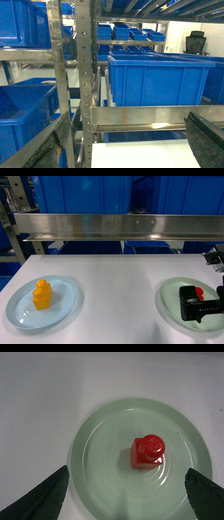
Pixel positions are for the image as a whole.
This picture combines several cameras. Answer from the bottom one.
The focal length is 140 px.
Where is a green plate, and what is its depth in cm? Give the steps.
Position in the image: (105, 491)
Opposite edges: (70, 459), (210, 459)
Apparent size = 210 - 70 = 140 px
True size ~ 18.9 cm
Distance = focal length * true size / apparent size = 140 * 18.9 / 140 = 18.9 cm
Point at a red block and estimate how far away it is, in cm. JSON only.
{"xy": [147, 452], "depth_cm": 14.6}
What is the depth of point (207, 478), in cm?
8.6
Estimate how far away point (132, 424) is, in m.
0.218
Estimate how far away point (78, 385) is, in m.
0.252
